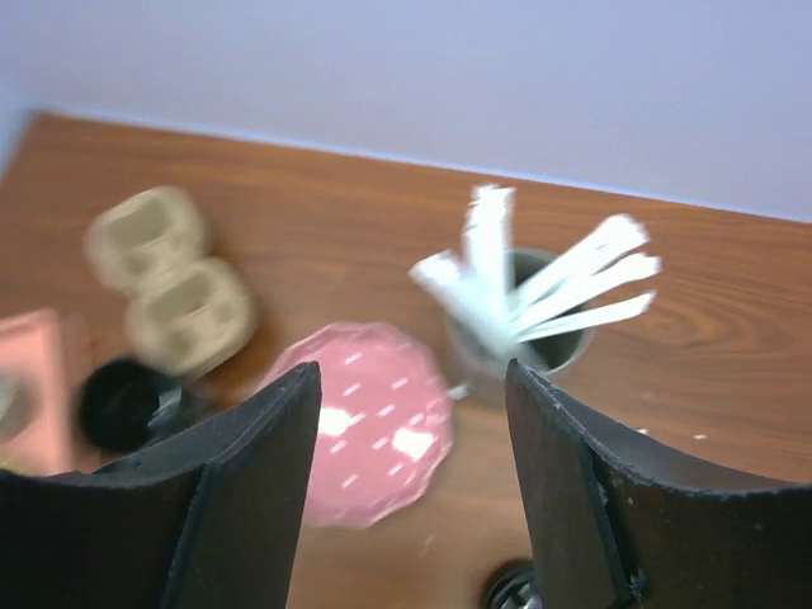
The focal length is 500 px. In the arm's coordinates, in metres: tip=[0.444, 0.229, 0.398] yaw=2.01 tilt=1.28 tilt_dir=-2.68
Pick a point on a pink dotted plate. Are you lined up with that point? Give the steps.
Pink dotted plate: at (385, 421)
Spot straight below the gripper: (444, 479)
Offset right in the image ≈ -0.058 m
Offset up in the image ≈ 0.055 m
Image right, in the arm's axes = (cos(yaw), sin(yaw)) = (cos(2.01), sin(2.01)) = (-0.425, 0.905)
Image up, in the arm's axes = (-sin(yaw), cos(yaw)) = (-0.905, -0.425)
Move = offset right × image right + offset up × image up = -0.058 × (-0.425, 0.905) + 0.055 × (-0.905, -0.425) = (-0.025, -0.076) m
Goal = tip + move = (0.444, 0.229) + (-0.025, -0.076) = (0.419, 0.153) m
Distance to move = √((-0.025)² + (-0.076)²) = 0.080 m
Lined up (within 0.02 m)? 0.080 ≥ 0.02, so no
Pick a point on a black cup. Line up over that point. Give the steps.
Black cup: at (133, 405)
Spot straight below the gripper: (444, 479)
Offset right in the image ≈ -0.291 m
Offset up in the image ≈ 0.063 m
Image right, in the arm's axes = (cos(yaw), sin(yaw)) = (cos(2.01), sin(2.01)) = (-0.425, 0.905)
Image up, in the arm's axes = (-sin(yaw), cos(yaw)) = (-0.905, -0.425)
Move = offset right × image right + offset up × image up = -0.291 × (-0.425, 0.905) + 0.063 × (-0.905, -0.425) = (0.067, -0.290) m
Goal = tip + move = (0.444, 0.229) + (0.067, -0.290) = (0.511, -0.061) m
Distance to move = √(0.067² + (-0.290)²) = 0.298 m
Lined up before moving (within 0.02 m)? 0.298 ≥ 0.02, so no
